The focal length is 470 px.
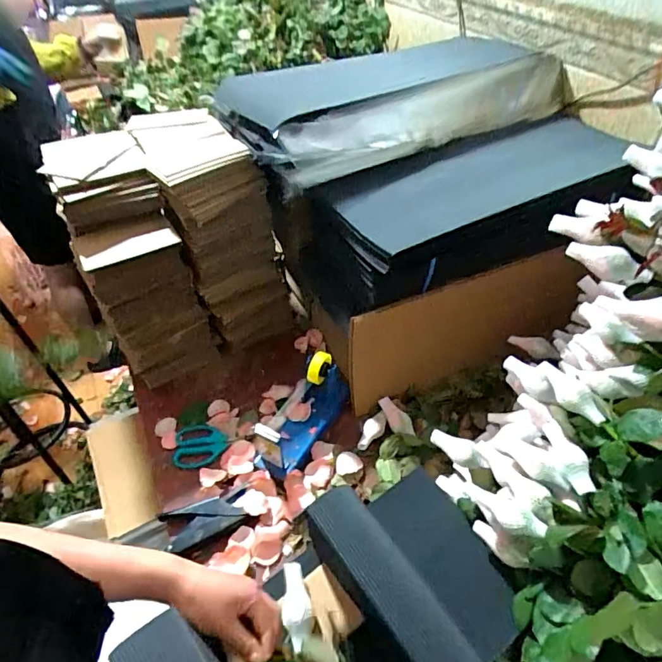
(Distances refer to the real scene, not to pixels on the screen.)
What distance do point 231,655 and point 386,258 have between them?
0.482 meters

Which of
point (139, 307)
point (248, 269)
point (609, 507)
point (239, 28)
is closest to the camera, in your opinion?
point (609, 507)

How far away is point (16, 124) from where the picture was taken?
1.289 m

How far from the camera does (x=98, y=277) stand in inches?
27.16

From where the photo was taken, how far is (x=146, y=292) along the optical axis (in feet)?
2.468

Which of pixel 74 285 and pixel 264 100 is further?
pixel 74 285

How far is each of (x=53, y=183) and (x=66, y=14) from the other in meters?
1.544

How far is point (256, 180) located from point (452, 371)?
463mm

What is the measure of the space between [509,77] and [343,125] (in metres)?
0.340

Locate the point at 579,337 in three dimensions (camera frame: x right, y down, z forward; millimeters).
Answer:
(323, 8, 610)

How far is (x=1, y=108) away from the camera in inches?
50.22

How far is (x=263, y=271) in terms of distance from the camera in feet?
2.854

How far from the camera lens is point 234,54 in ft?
4.164

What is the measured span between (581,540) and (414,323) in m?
0.380

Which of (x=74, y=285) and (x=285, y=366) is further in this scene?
(x=74, y=285)

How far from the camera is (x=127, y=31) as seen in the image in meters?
1.607

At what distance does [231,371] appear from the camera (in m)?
0.874

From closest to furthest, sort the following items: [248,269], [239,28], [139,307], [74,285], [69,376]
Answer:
[139,307]
[248,269]
[239,28]
[74,285]
[69,376]

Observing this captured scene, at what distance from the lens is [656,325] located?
1.366ft

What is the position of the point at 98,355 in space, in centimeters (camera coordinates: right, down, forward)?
(-96.1, 10.3, 194.1)

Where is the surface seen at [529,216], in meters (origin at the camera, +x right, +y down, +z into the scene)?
(0.291, -0.168, 0.689)

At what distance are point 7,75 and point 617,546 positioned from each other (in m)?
1.404

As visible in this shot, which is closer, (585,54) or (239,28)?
(585,54)
